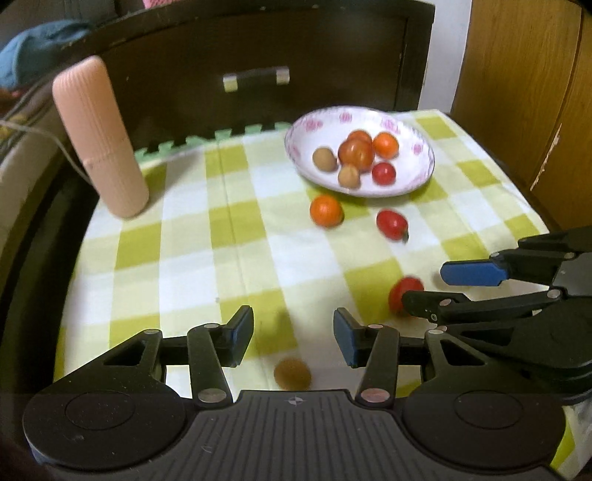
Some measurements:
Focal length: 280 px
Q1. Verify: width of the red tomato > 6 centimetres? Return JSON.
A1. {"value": false}

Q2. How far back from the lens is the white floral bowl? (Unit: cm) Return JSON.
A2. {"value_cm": 26.8}

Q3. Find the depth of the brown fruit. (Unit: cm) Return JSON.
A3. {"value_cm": 18.8}

